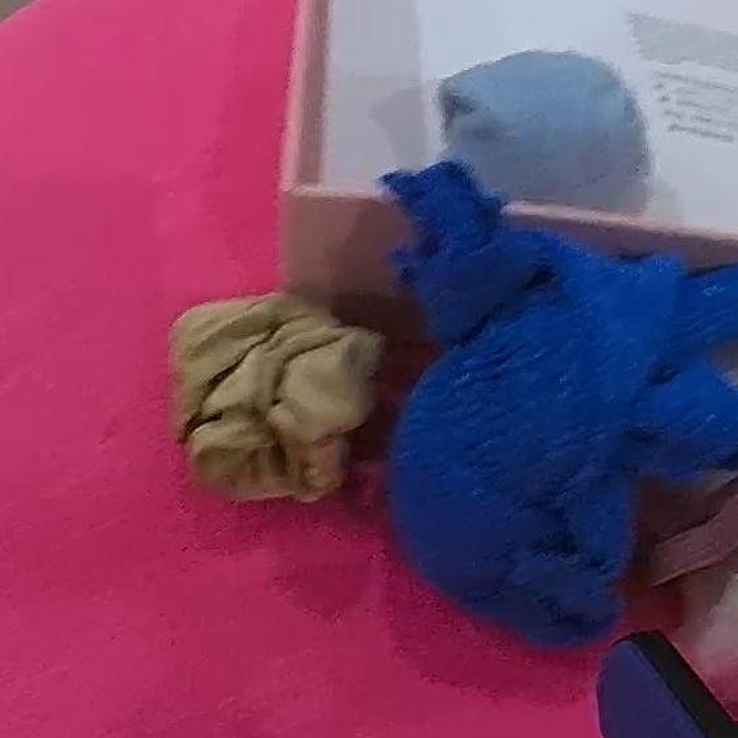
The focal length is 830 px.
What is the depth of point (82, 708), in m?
0.155
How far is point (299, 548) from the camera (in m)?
0.169
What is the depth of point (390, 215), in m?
0.154
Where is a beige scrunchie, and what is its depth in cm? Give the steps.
Location: (272, 392)
Endpoints: (272, 498), (277, 294)
Size in pixels = √((277 - 272)² + (498 - 294)²) = 204 px
Physical size ≈ 4.1 cm
Depth = focal length × physical size / size in pixels = 830 × 4.1 / 204 = 16.7 cm
